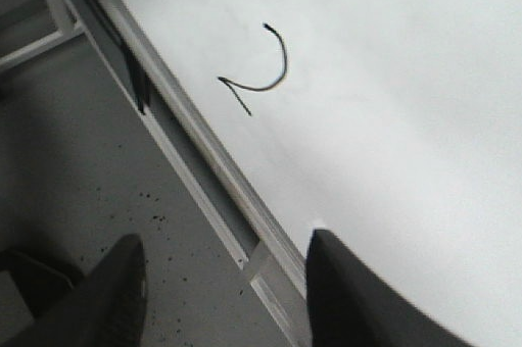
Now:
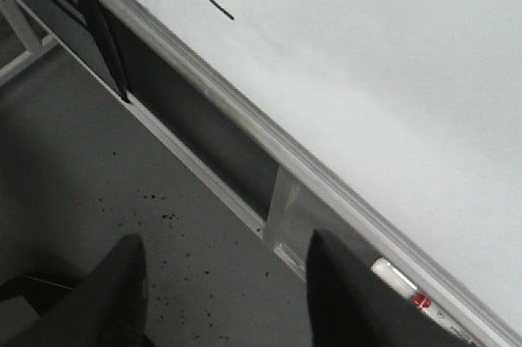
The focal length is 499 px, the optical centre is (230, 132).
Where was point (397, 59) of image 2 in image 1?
[382, 198]
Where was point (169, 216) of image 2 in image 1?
[159, 218]
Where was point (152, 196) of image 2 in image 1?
[147, 195]
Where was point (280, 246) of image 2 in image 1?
[257, 280]
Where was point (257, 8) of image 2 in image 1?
[273, 114]
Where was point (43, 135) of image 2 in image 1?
[57, 115]
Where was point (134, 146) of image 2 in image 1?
[140, 143]
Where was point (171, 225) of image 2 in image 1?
[160, 226]
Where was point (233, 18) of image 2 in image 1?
[251, 115]
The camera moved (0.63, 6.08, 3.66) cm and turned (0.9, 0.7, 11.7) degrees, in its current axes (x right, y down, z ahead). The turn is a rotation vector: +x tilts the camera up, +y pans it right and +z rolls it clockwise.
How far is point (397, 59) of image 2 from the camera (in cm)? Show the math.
In image 1: (382, 198)
Lens distortion: small
Corrected for the turn = (382, 198) rotated by (-0.9, -0.7, -11.7) degrees = (387, 174)
Shift in y = 174 - 59 = 115 px
Pixels from centre = 174 - 132 = 42 px
Depth = (focal length * move down - pixels from centre * move ahead) / shift = (499 * 6.08 - 42 * 3.66) / 115 = (3033.92 - 153.72) / 115 = 2880.2 / 115 = 25.0 cm
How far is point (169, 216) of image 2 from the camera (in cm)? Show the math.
In image 1: (159, 218)
Lens distortion: small
Corrected for the turn = (159, 218) rotated by (-0.9, -0.7, -11.7) degrees = (172, 239)
Shift in y = 239 - 216 = 23 px
Pixels from centre = 239 - 132 = 107 px
Depth = (focal length * move down - pixels from centre * move ahead) / shift = (499 * 6.08 - 107 * 3.66) / 23 = (3033.92 - 391.62) / 23 = 2642.3 / 23 = 114.9 cm
